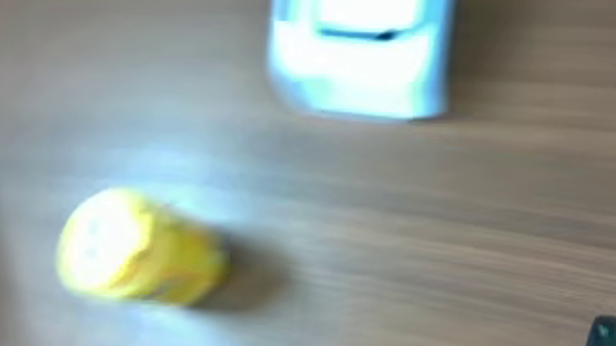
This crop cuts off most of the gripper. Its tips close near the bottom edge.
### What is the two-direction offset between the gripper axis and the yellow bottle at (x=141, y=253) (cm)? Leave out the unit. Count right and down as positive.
[-8, 13]

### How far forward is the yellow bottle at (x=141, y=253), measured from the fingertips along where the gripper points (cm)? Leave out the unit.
20

